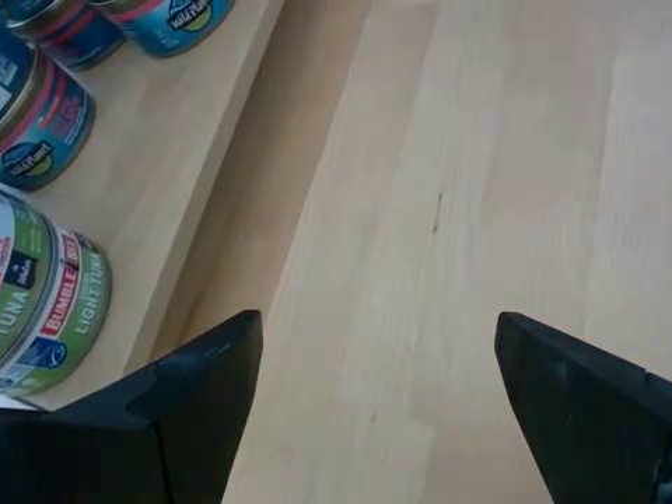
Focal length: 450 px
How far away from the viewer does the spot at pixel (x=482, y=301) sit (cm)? 19.3
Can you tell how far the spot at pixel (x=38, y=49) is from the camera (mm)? 258
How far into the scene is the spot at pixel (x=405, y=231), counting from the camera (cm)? 22.0
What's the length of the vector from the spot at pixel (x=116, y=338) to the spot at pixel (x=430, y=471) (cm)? 14.5
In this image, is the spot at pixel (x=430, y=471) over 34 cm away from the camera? no
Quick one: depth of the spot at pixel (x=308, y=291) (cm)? 22.7
